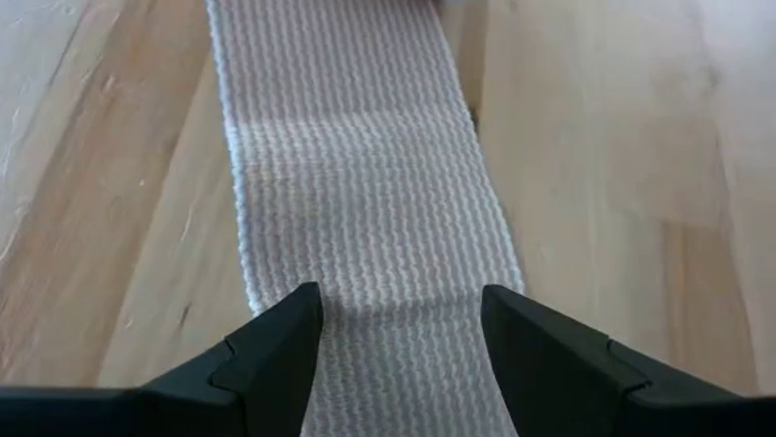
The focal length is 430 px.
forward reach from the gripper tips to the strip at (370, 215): 0.8 centimetres
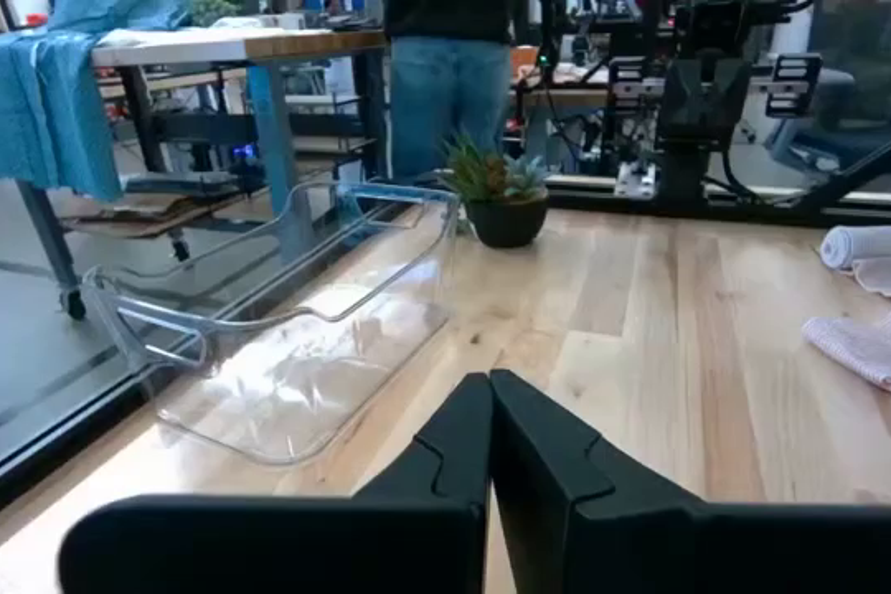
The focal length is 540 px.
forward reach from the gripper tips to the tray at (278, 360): 27.8 centimetres
